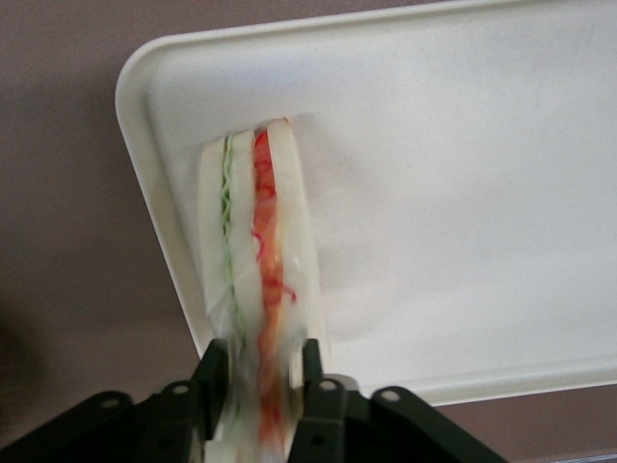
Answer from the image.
Q1. Need depth of the spot at column 552, row 332 from the camera.
A1. 274 millimetres

Q2. the spot at column 253, row 101 vs the spot at column 194, row 418, which is further away
A2. The spot at column 253, row 101

Q3. Camera distance of the spot at column 383, row 264?
A3. 239 millimetres

Q4. Tell me how far into the scene the spot at column 132, row 368 sits, measured from the camera.
A4. 272 millimetres

Q5. Which one is less deep in the scene, the spot at column 523, row 106 or the spot at column 155, row 313?
A5. The spot at column 523, row 106

Q6. Find the real distance, not the image one, between the spot at column 552, row 332 and the spot at column 253, row 101.
A6. 264 millimetres

Q7. Could you tell me how far apart the spot at column 194, row 418 and the spot at column 155, row 313 really are?
A7. 166 millimetres

